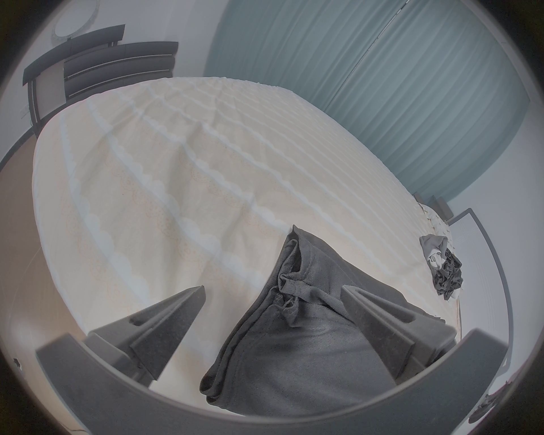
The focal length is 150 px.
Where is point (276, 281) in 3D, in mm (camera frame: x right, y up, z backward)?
(5, -67, -147)

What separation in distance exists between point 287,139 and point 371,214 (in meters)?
0.294

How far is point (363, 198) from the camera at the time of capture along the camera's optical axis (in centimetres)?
36.8

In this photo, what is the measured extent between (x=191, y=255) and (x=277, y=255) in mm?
94

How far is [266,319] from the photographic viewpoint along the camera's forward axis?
0.380ft

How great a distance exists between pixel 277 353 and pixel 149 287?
0.393ft

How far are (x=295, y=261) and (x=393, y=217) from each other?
18.96 inches

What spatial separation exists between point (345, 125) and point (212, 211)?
1.612 metres

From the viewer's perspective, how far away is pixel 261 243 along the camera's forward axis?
16.8 cm

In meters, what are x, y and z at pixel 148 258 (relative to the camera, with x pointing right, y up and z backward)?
(-0.107, -0.036, -0.102)

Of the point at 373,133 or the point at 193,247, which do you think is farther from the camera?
the point at 373,133

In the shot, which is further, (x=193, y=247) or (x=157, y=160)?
(x=157, y=160)

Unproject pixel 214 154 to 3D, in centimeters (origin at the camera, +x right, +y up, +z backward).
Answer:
(-8.9, 9.9, -21.2)

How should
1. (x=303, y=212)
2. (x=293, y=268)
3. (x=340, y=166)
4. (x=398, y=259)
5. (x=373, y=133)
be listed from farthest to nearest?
(x=373, y=133), (x=340, y=166), (x=398, y=259), (x=303, y=212), (x=293, y=268)

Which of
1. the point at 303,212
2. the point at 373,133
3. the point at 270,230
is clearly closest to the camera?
the point at 270,230

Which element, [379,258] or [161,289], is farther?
[379,258]

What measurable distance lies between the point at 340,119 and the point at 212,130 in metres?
1.489

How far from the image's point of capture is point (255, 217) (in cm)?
18.4

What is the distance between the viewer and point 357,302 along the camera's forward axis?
0.233ft

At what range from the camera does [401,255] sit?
0.314 meters

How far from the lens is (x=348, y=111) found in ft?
3.697

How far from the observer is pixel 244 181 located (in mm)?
208

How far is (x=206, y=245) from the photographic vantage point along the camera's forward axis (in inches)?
5.42
